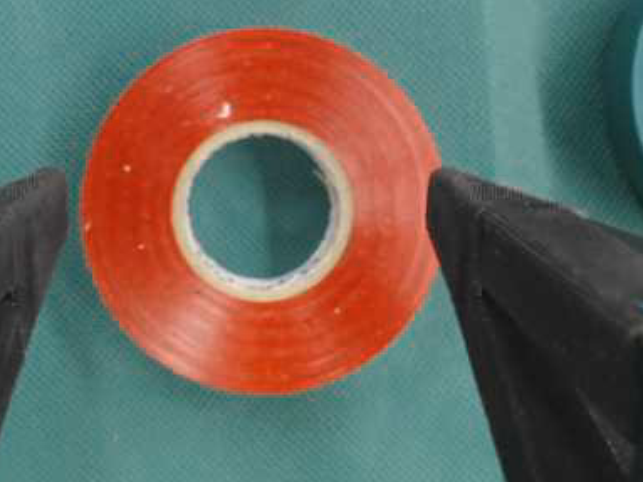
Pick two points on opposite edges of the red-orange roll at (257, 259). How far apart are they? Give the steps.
True size ≈ 7.4 cm
Edges: (253, 393), (265, 29)
Apparent size = sqrt((265 - 253)^2 + (393 - 29)^2) = 364 px
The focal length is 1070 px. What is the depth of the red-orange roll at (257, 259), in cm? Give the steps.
Distance from the camera = focal length * true size / apparent size = 1070 * 7.4 / 364 = 21.8 cm
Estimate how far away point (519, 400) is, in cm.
13.2
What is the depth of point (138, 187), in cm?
21.8
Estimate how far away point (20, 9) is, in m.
0.24
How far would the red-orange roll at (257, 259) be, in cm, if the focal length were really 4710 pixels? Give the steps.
Distance from the camera = focal length * true size / apparent size = 4710 * 7.4 / 364 = 95.8 cm
